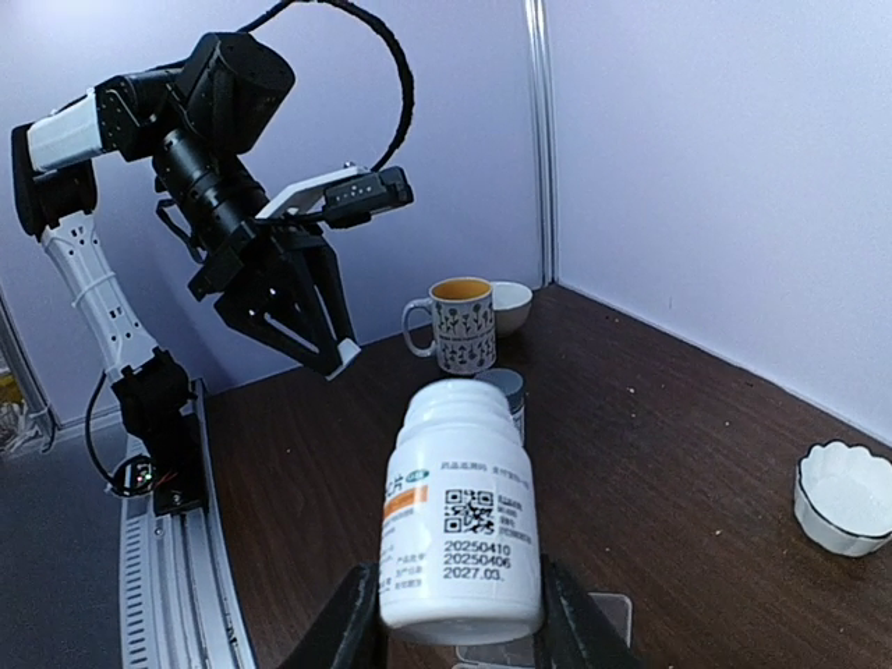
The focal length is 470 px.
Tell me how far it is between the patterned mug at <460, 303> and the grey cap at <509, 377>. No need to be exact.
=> Roughly 0.18 metres.
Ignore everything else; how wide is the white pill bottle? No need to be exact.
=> Roughly 0.03 metres.
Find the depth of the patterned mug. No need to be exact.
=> Roughly 0.62 metres.
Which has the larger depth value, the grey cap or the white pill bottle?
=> The grey cap.
